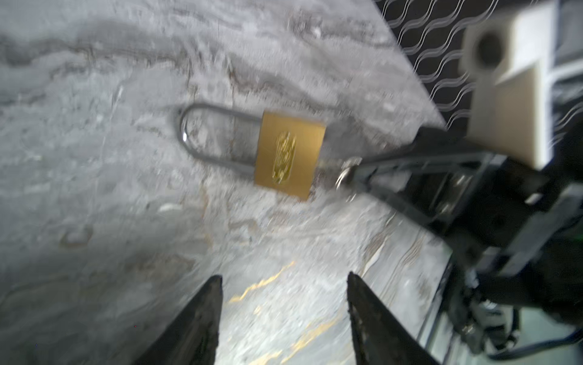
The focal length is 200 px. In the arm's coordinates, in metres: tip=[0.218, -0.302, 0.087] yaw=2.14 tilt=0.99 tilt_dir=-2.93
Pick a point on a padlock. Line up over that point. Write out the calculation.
Padlock: pixel (289, 154)
Going straight down, the gripper lands at: (235, 282)
Error right in the picture ≈ 0.013 m
Error up in the picture ≈ 0.078 m
Picture right, in the arm's axes = (cos(yaw), sin(yaw)) = (cos(2.14), sin(2.14)) = (-0.539, 0.842)
Picture up, in the arm's axes = (-sin(yaw), cos(yaw)) = (-0.842, -0.539)
Move = error right × picture right + error up × picture up = 0.013 × (-0.539, 0.842) + 0.078 × (-0.842, -0.539) = (-0.073, -0.031) m
New position = tip + move = (0.218, -0.302) + (-0.073, -0.031) = (0.145, -0.333) m
Distance to move = √((-0.073)² + (-0.031)²) = 0.079 m
Lined up to begin with (within 0.02 m)? 0.079 ≥ 0.02, so no
